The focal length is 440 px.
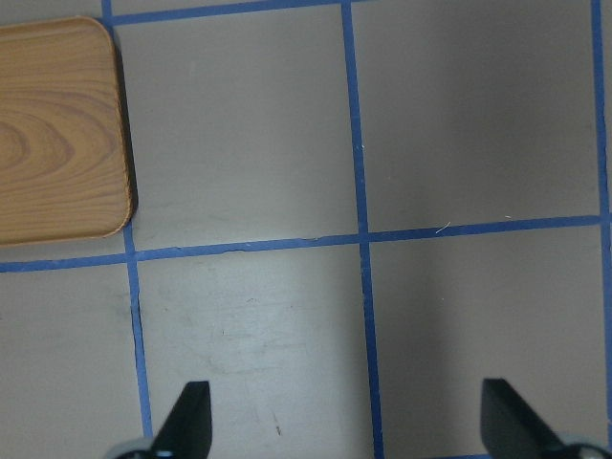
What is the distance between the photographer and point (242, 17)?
1.458 feet

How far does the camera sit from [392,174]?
44.8 cm

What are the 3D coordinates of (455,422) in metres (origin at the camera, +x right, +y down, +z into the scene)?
(0.151, 0.201, 0.460)

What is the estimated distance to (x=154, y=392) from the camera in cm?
46.9

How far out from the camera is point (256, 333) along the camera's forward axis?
46.2cm

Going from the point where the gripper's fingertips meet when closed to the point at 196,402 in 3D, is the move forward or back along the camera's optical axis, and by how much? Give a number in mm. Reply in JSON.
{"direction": "back", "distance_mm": 30}

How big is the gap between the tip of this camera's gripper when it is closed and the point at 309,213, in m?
0.30

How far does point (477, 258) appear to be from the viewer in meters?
0.45

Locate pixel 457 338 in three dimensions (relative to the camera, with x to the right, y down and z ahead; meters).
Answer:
(0.152, 0.112, 0.455)

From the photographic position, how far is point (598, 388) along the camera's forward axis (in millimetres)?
453

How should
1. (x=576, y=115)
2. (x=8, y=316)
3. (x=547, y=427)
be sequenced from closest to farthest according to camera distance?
(x=547, y=427)
(x=576, y=115)
(x=8, y=316)

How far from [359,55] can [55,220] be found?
1.162ft

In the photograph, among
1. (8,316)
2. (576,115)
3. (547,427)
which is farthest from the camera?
(8,316)

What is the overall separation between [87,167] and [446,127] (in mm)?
368

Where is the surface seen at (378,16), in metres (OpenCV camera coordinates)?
(0.068, -0.211, 0.440)

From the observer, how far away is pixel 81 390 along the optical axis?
18.55 inches

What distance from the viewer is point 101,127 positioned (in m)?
0.45

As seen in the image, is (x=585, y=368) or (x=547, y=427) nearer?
(x=547, y=427)

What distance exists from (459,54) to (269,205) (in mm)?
242

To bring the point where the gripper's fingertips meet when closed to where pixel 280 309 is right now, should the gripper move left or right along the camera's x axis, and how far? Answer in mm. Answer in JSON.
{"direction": "left", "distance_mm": 43}

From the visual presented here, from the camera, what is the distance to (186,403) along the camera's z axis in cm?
12.9

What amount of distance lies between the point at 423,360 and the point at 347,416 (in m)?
0.10

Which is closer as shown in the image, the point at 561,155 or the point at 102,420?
the point at 561,155

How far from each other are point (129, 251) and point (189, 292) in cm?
7.6

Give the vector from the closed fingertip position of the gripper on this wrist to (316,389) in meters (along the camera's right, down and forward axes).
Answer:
(-0.005, 0.110, 0.302)

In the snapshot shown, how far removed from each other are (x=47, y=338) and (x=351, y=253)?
33.5 cm
